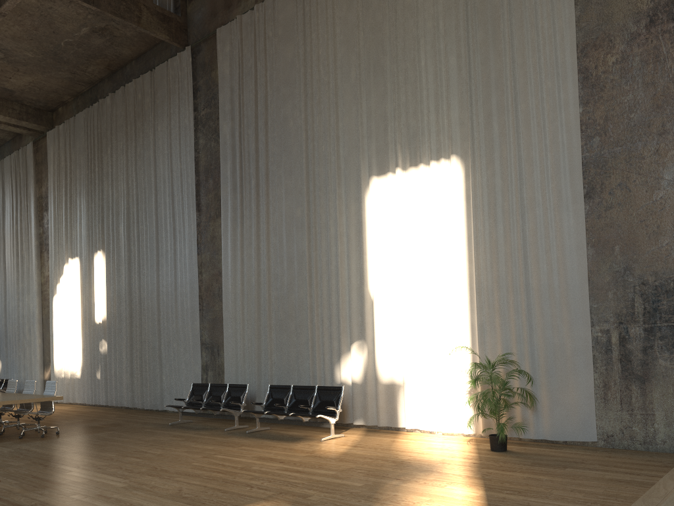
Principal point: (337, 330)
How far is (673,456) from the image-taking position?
23.2 ft

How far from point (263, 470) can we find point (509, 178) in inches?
214

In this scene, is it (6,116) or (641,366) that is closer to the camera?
(641,366)

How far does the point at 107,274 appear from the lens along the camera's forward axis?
52.5 ft

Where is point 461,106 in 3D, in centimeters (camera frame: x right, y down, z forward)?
(195, -352, 905)

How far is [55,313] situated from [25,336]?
90.7 inches

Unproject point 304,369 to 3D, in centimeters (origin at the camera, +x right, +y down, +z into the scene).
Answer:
(-63, 75, 1123)

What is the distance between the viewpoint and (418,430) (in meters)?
9.72

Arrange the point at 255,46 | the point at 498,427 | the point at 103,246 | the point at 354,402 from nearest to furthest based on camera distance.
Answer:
the point at 498,427
the point at 354,402
the point at 255,46
the point at 103,246

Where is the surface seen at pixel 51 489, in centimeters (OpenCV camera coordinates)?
(-318, 176, 643)

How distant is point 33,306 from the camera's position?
19200 millimetres

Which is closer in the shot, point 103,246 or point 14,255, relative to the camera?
point 103,246

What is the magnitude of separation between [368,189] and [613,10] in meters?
4.40

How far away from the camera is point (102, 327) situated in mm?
16144

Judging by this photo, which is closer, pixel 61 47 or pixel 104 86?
pixel 61 47

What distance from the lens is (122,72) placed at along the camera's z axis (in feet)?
52.2

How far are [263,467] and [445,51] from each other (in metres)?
6.98

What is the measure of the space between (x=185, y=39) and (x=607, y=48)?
32.8ft

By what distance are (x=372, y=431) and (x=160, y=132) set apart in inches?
369

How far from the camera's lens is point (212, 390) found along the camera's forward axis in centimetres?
1183

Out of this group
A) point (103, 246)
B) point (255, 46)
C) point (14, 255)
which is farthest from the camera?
point (14, 255)

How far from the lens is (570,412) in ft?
26.2

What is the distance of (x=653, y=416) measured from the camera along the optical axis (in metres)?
7.45
